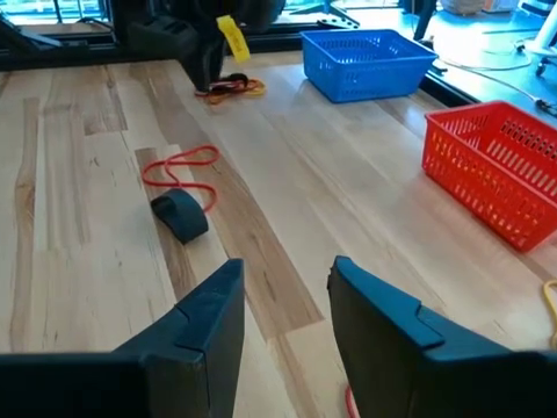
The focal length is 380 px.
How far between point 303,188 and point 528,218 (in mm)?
179

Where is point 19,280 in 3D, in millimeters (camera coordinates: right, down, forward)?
(-174, 48, 240)

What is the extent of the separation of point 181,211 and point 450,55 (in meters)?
3.72

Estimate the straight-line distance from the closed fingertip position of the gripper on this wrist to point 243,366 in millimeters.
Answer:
133

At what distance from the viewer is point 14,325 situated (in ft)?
0.71

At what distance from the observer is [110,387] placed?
0.110 ft

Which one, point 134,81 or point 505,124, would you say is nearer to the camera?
point 505,124

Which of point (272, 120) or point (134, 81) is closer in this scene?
point (272, 120)

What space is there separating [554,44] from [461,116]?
13.719 ft

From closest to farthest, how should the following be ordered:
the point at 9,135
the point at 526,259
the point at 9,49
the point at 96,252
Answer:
the point at 96,252, the point at 526,259, the point at 9,135, the point at 9,49

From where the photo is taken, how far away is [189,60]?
1.168 feet

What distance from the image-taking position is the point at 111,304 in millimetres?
236

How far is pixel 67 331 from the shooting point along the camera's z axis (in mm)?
219

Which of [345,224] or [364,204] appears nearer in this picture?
[345,224]

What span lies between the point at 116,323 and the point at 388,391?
0.662 feet

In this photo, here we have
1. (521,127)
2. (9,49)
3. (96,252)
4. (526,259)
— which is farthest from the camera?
(9,49)

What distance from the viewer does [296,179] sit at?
359 mm

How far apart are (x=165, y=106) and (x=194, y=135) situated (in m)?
0.07

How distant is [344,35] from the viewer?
0.54m

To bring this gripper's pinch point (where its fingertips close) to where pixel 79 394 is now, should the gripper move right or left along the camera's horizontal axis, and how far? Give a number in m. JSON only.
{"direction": "left", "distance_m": 0.023}

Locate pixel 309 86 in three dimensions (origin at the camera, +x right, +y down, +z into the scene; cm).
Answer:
(4.1, -16.7, 51.7)

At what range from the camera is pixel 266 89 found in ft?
1.63

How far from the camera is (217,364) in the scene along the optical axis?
0.208 ft

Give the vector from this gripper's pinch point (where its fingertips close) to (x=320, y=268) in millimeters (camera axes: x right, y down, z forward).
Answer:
(27, 25, 171)

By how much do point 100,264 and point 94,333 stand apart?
2.18 inches

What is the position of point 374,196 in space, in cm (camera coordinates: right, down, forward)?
(8.8, -1.1, 35.3)

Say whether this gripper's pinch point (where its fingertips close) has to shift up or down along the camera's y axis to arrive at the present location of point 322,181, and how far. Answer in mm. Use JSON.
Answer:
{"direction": "up", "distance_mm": 45}
